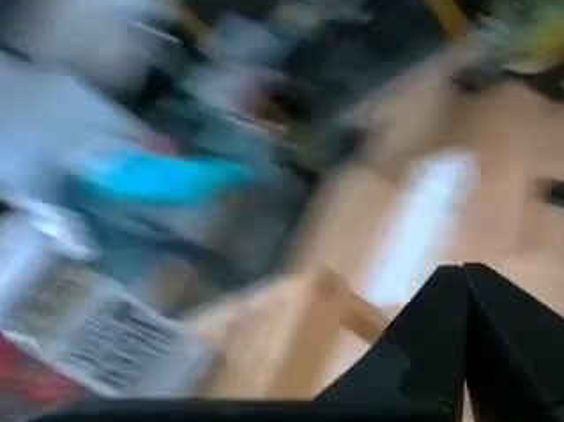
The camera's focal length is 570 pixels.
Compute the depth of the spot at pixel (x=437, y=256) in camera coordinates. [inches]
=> Roughly 20.9 in.
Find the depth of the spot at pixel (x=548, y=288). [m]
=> Somewhere near 0.401 m.
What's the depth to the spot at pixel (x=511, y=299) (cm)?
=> Roughly 8.4 cm from the viewpoint.
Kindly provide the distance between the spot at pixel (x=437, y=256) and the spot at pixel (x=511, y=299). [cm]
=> Roughly 46.3 cm.
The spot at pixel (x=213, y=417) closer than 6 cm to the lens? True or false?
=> true
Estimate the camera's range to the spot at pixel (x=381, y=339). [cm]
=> About 7.5 cm.
